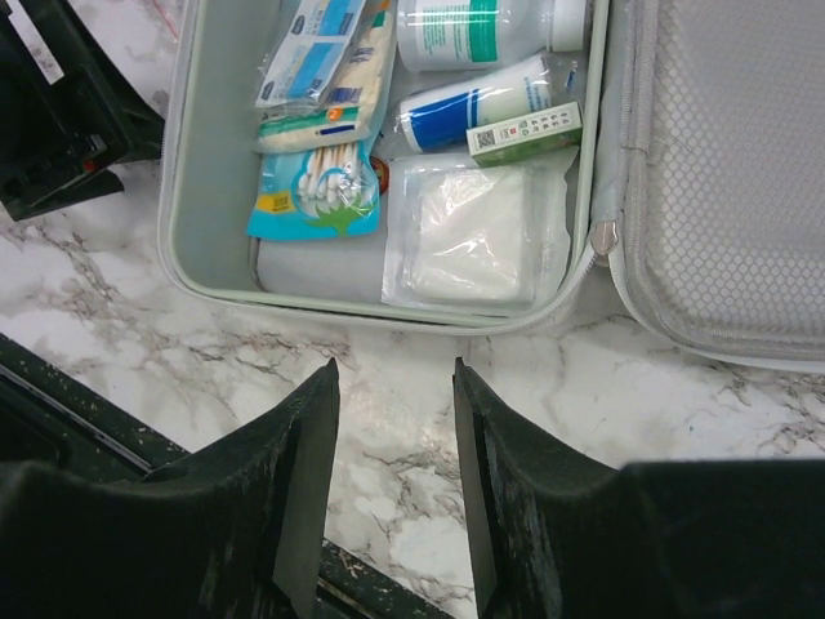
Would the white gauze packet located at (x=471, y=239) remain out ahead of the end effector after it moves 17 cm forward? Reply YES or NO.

NO

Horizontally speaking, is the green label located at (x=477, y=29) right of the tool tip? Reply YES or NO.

YES

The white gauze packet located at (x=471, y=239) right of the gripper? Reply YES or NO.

YES

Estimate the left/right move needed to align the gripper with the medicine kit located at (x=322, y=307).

3.8 cm left or so.

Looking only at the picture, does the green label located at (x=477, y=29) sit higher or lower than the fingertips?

In the picture, the green label located at (x=477, y=29) appears higher than the fingertips.

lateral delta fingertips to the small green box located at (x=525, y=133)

6.2 cm right.

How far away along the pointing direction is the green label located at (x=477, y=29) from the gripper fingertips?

About 20.2 cm along the axis.

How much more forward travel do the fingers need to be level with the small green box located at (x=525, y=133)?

Something like 15.1 cm.

